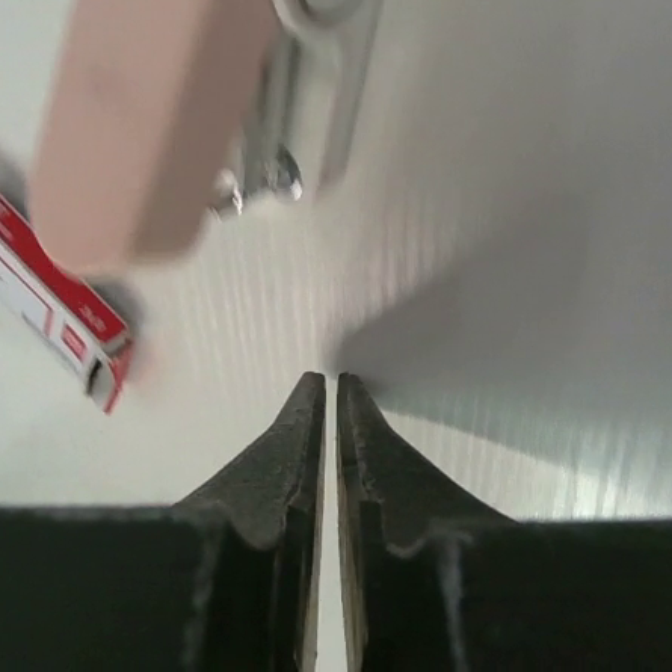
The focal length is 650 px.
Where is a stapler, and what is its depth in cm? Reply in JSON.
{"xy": [218, 44], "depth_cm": 8.2}
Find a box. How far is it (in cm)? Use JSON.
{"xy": [71, 317], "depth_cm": 18.6}
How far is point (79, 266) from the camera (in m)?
0.09
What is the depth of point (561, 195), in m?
0.10
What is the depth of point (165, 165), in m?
0.09
